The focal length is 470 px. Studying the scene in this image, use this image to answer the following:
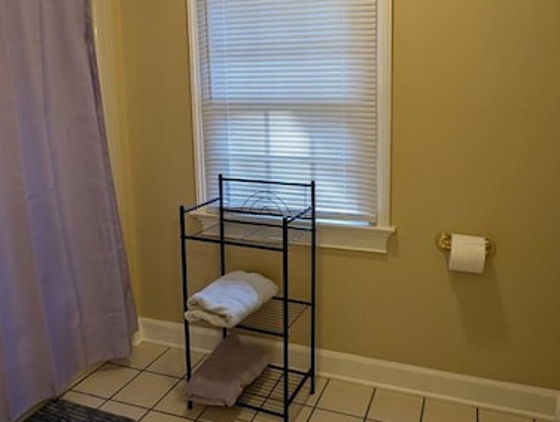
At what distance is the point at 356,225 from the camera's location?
192 centimetres

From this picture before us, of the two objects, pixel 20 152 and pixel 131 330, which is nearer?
pixel 20 152

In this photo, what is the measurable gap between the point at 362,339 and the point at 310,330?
0.23 meters

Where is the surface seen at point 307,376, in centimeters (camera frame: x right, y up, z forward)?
(12, -68, 203)

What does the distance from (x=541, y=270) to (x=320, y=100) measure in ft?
3.50

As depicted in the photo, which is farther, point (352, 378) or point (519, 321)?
point (352, 378)

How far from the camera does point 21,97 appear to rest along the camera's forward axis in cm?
178

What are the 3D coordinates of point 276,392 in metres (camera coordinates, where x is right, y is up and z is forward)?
(0.00, -0.75, 2.07)

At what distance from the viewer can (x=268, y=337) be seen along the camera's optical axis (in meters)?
2.25

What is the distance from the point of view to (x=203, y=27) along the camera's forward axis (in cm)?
200

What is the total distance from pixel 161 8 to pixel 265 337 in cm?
156

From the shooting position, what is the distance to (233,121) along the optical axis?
2.07 m

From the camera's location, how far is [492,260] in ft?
5.75

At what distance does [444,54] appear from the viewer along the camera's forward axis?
5.34 ft

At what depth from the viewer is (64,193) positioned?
1.97 m

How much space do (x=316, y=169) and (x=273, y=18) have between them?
0.65m

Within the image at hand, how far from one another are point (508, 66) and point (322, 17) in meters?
0.73

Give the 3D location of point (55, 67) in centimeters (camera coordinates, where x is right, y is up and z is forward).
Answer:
(-88, 57, 189)

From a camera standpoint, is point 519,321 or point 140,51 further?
point 140,51

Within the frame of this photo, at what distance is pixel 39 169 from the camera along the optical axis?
6.13 feet

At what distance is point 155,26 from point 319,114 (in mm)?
865
